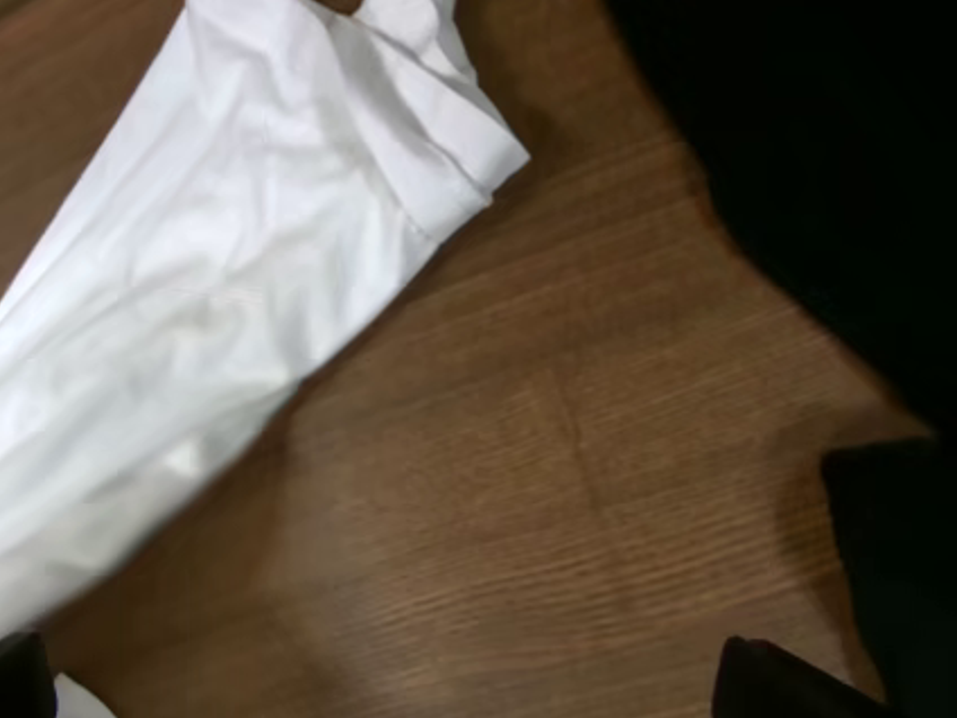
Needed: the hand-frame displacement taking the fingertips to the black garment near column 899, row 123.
Right by 6.7 inches, then up by 2.2 inches, then forward by 7.7 inches.

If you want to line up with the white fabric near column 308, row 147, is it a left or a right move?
Left.

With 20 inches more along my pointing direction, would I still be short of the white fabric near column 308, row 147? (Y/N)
N.

